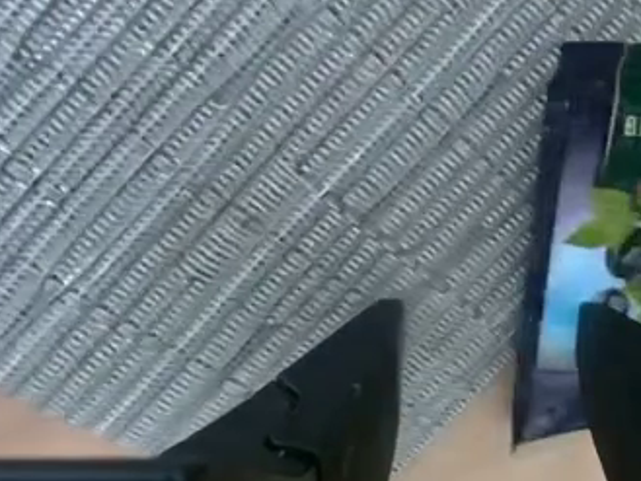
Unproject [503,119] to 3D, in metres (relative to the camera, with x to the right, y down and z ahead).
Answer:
(0.028, -0.018, 0.093)

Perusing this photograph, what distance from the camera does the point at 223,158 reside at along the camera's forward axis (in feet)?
0.30

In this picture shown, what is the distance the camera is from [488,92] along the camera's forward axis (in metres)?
0.09

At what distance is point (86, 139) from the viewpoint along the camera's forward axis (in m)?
0.09

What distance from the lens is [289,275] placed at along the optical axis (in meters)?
0.10

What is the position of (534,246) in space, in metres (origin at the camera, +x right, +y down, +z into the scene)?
(0.036, 0.001, 0.101)

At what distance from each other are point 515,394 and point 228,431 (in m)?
0.07

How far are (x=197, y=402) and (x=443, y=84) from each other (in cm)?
6.2

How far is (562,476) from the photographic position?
127 mm

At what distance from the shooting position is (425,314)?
0.344 feet

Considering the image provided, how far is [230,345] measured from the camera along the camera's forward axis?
10.2cm

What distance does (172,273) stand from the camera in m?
0.10

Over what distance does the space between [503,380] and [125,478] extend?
9.0cm

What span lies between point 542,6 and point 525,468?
0.09 m

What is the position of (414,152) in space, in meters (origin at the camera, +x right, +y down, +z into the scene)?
(0.014, -0.013, 0.093)

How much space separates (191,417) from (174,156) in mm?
43

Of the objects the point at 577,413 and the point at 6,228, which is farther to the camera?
the point at 577,413

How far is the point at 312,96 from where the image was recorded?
8.8cm

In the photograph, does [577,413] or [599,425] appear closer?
[599,425]
